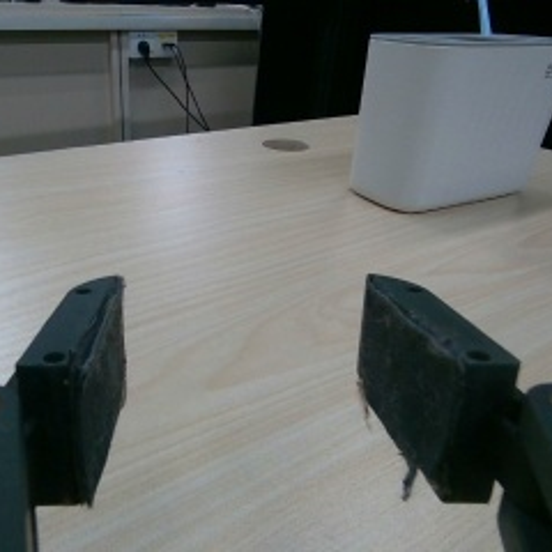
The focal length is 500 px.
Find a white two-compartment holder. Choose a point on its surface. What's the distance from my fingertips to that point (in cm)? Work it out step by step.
Where the fingertips would meet: at (247, 309), depth ≈ 11.4 cm
White two-compartment holder: at (461, 97), depth ≈ 31.5 cm
Forward = object depth - fingertip depth = 31.5 - 11.4 = 20.1 cm
Right of the fingertips ≈ 15.3 cm
Down from the fingertips ≈ -12.1 cm
Distance = sqrt(forward^2 + right^2 + down^2) = sqrt(20.1^2 + 15.3^2 + (-12.1)^2) = 28.0 cm
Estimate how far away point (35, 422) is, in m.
0.070
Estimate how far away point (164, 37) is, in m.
1.553
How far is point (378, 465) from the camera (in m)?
0.162
